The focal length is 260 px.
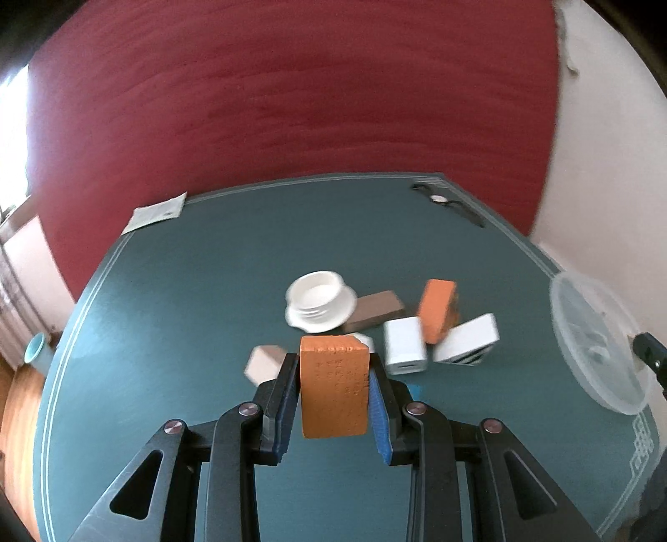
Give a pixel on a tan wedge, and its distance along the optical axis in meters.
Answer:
(263, 365), 0.190 meters

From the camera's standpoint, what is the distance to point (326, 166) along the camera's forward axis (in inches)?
20.81

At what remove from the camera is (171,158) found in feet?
1.386

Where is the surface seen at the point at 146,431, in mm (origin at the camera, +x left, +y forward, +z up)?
(158, 149, -115)

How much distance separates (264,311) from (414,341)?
145mm

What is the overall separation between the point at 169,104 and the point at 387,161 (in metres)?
0.517

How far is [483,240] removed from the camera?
35.5cm

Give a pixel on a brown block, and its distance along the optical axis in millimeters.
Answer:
(377, 309), 235 millimeters

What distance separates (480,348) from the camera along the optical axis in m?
0.184

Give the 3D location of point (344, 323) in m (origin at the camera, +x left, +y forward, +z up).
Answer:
(-0.009, 0.223, -0.026)

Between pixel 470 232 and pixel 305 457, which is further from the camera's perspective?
pixel 470 232

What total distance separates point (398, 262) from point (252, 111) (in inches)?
16.89

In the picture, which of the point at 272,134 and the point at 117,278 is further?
the point at 272,134

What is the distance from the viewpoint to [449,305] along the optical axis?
0.209 metres

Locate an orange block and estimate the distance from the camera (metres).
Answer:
(335, 385), 0.103 metres

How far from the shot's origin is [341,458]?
0.499 feet

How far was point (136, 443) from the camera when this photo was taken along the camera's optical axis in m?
0.138

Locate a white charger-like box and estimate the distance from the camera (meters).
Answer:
(405, 345), 0.196 meters

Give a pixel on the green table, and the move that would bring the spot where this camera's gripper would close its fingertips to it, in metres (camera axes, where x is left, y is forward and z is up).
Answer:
[166, 333], offset (0.175, 0.095, -0.007)

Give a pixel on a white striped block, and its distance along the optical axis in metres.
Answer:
(467, 345), 0.192 metres

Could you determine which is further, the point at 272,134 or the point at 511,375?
the point at 272,134

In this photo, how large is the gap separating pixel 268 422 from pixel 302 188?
476 millimetres

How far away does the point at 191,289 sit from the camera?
0.273 m
